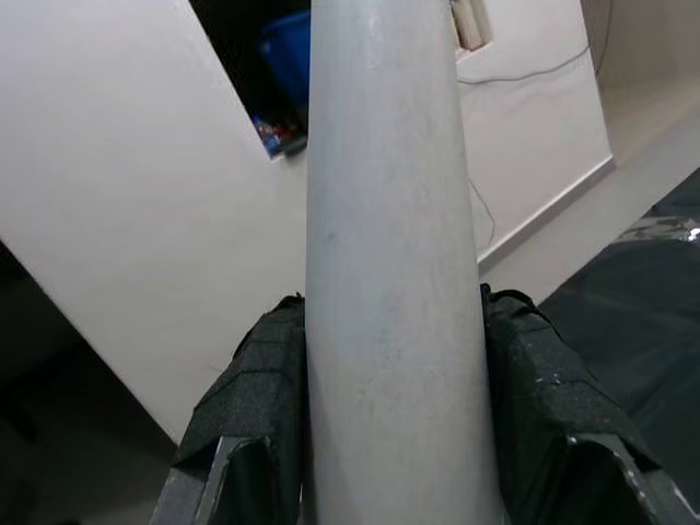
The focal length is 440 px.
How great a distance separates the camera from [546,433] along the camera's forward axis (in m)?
0.061

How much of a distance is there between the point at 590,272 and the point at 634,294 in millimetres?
65

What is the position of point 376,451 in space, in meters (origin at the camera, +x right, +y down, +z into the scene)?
(0.004, 0.031, 0.070)

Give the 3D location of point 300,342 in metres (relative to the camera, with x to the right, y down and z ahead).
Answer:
(-0.010, 0.015, 0.080)

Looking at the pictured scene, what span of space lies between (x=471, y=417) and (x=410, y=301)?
0.022 metres

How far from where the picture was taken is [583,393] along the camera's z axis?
63 mm

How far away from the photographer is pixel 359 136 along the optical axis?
80 mm

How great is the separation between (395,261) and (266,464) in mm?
37

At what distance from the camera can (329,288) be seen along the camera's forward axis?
0.078 meters

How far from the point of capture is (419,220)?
7.7 centimetres

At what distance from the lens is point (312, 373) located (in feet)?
0.254

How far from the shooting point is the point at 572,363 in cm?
6.8

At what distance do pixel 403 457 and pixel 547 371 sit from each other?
26 mm

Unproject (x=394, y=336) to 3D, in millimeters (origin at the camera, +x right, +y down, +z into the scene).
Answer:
(7, 13, 73)

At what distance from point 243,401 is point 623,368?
0.379m

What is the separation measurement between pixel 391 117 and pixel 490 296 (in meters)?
0.042

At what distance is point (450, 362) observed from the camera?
0.074 m

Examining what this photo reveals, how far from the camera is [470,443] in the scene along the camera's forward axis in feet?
0.241
